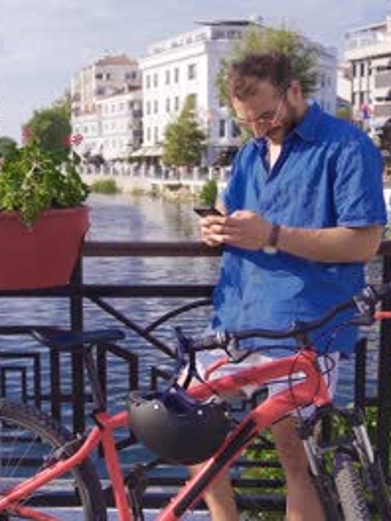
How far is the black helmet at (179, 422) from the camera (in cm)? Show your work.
Edge pixels: (128, 425), (231, 425)
Physical size ≈ 26.0 cm
Apparent size = 231 - 128 = 103 px
Focal length ≈ 770 px
Depth = focal length · physical size / apparent size = 770 · 26.0 / 103 = 194.4 cm
